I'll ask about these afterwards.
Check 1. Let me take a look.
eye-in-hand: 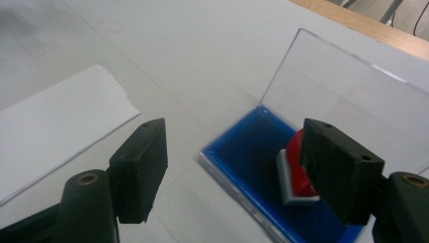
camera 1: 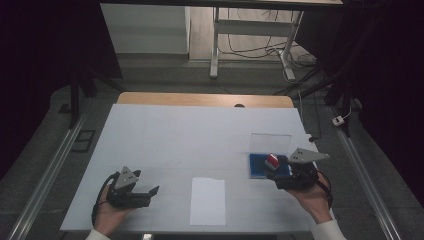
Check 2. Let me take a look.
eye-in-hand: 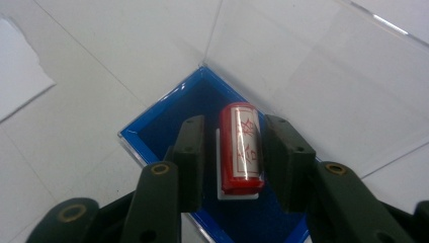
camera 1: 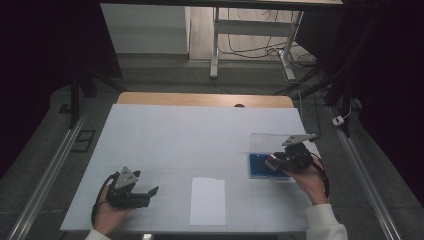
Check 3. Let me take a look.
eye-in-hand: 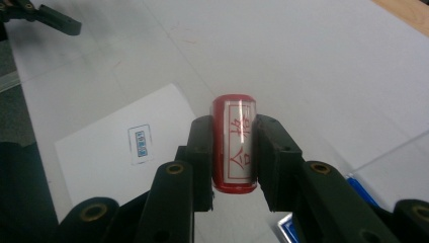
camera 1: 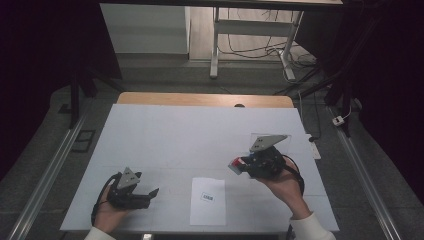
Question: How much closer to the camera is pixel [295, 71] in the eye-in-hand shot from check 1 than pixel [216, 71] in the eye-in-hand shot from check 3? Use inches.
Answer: 2.5 inches

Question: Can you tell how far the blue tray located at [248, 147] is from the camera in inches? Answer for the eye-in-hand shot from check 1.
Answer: 8.1 inches

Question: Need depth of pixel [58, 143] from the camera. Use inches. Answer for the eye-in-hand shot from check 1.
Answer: 8.6 inches

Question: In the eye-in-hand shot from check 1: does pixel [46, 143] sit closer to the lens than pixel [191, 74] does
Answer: yes

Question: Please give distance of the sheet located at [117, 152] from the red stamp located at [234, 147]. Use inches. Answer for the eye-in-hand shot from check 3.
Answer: 7.1 inches

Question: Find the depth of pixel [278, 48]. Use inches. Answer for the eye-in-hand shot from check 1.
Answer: 12.5 inches

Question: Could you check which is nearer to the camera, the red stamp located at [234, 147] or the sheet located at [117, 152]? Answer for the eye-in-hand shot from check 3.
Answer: the red stamp

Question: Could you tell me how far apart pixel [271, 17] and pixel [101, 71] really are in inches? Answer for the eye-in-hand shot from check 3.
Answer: 10.0 inches

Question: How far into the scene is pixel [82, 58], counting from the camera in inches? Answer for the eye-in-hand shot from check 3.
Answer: 11.7 inches

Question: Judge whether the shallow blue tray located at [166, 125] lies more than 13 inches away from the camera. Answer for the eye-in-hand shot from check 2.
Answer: no

